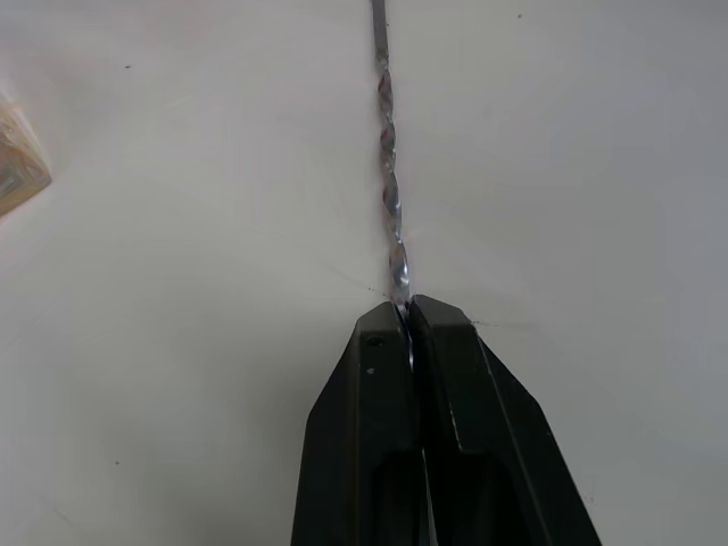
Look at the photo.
Need depth of the spot at (x=594, y=354) from the camera. [cm] Answer: 9.1 cm
Less than 6 cm from the camera: is that where the spot at (x=263, y=360) is? Yes or no? Answer: no
Give me the range from the camera to the spot at (x=398, y=253). [cm] Answer: 10.8 cm
How far does the camera sit from the spot at (x=226, y=344)? [cm] Answer: 10.3 cm
How far is the spot at (x=407, y=59) located from the spot at (x=398, y=253)? [cm] Answer: 7.1 cm
Which has the larger distance to the camera, the spot at (x=208, y=462) or the spot at (x=407, y=59)? Answer: the spot at (x=407, y=59)
What's the depth to the spot at (x=337, y=297)? [cm] Answer: 10.5 cm
